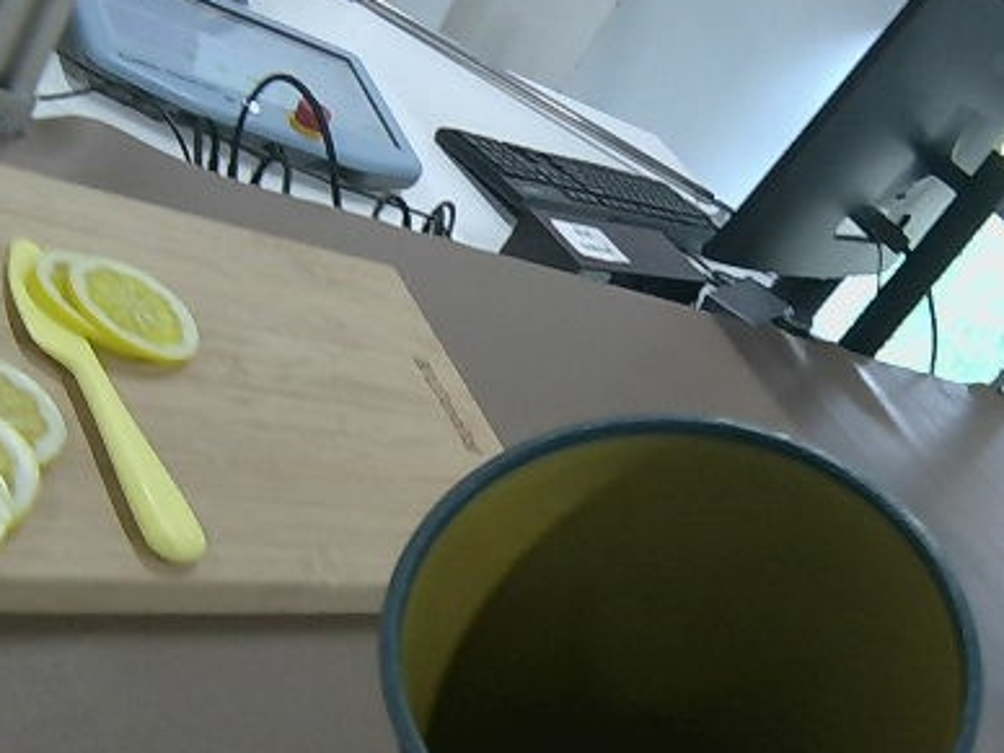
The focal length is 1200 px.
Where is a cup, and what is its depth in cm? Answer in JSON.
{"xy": [681, 658], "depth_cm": 20.7}
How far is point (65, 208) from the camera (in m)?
0.537
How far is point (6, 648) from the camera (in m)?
0.370
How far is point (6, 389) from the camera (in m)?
0.422
